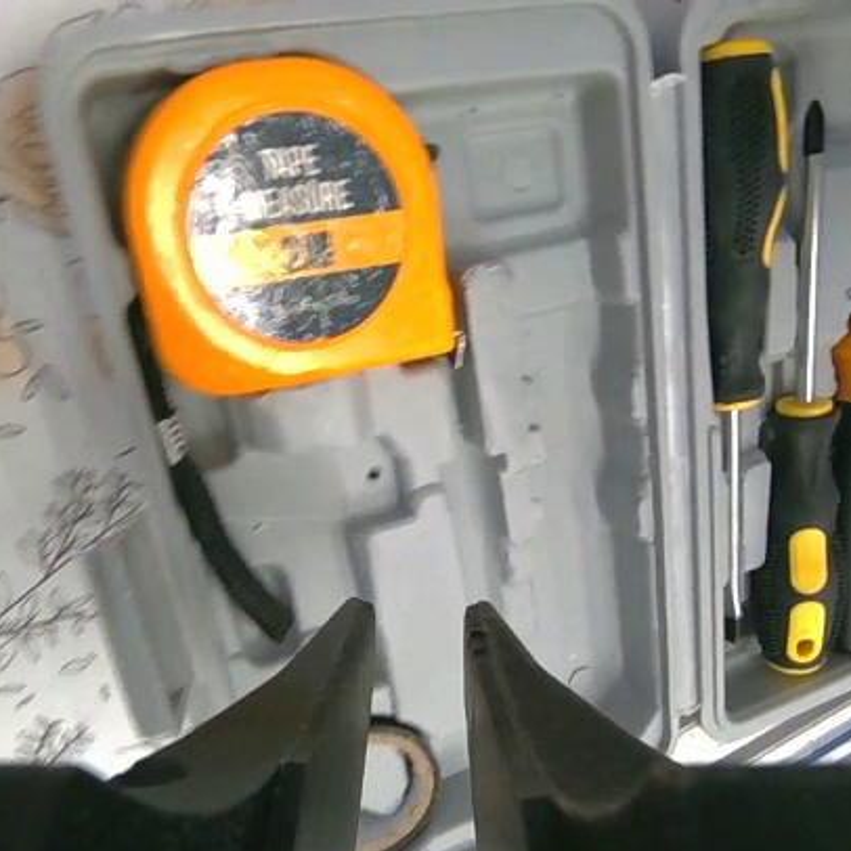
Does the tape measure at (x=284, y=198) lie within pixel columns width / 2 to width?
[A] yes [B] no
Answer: [B] no
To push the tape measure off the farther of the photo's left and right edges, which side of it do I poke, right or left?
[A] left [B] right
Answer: [A] left
